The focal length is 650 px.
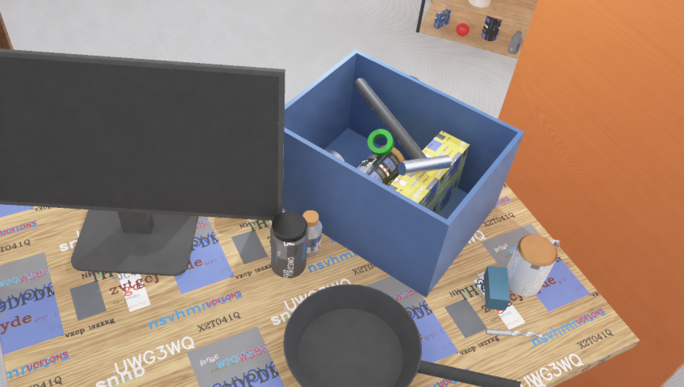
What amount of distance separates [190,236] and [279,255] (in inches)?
8.15

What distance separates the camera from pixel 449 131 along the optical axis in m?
1.36

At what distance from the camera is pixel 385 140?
59.09 inches

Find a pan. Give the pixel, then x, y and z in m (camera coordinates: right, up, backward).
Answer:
[362, 343], at (0.037, -0.269, -1.174)

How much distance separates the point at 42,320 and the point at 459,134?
0.87 meters

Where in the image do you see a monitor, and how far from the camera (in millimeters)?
[140, 150], 1104 millimeters

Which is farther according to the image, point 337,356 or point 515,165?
point 515,165

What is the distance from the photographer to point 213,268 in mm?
1260

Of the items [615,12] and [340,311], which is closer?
[340,311]

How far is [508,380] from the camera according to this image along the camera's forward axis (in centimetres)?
107.3

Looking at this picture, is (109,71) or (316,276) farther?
(316,276)

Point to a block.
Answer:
(496,288)

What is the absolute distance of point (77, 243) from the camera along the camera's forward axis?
1261 millimetres

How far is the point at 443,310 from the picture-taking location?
123.8 centimetres

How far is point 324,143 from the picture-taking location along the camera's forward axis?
4.874 feet

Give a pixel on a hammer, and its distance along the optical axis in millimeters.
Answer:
(403, 138), 1273 millimeters

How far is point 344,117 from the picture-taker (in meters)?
1.50

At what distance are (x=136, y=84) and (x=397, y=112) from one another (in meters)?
0.61

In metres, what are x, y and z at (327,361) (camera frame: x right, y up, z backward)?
(-0.026, -0.294, -1.145)

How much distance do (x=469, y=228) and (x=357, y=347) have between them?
1.067ft

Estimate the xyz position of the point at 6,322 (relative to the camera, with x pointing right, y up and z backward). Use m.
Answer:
(-0.590, -0.226, -1.151)
